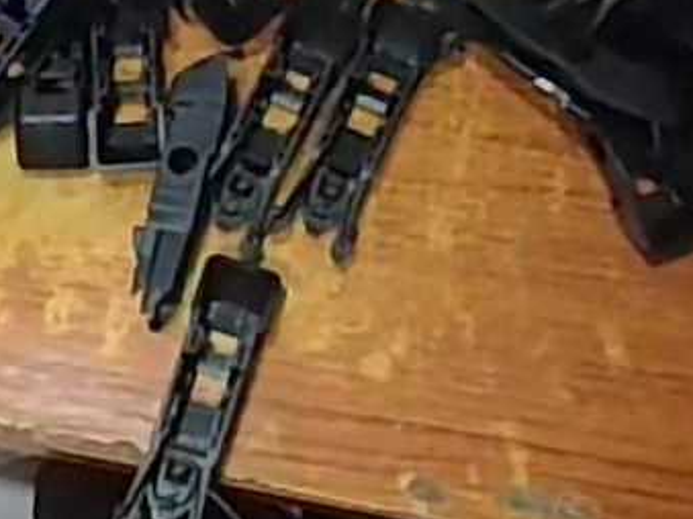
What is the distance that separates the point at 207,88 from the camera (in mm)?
316

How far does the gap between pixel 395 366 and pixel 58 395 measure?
8.2 cm

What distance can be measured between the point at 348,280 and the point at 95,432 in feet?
0.24

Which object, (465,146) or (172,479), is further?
(465,146)

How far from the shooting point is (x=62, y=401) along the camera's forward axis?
1.019 feet

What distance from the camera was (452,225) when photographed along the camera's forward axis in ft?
1.08

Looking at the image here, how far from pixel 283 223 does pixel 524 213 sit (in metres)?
0.06

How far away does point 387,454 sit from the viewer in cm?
31.5

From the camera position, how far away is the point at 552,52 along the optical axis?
1.025 ft

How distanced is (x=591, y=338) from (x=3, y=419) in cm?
14.4

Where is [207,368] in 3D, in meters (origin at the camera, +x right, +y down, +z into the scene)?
(-0.034, 0.027, 0.317)

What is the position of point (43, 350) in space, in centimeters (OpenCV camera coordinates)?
(-7.4, 2.2, 31.3)

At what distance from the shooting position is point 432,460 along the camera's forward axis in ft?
1.03

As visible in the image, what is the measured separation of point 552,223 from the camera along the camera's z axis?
0.33 metres

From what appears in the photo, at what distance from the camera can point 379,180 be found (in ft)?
1.09

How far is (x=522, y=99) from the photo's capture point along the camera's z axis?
0.34m

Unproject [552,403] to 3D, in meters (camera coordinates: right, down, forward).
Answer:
(0.049, 0.034, 0.322)

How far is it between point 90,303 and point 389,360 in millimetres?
74

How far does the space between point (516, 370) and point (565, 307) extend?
0.02 metres
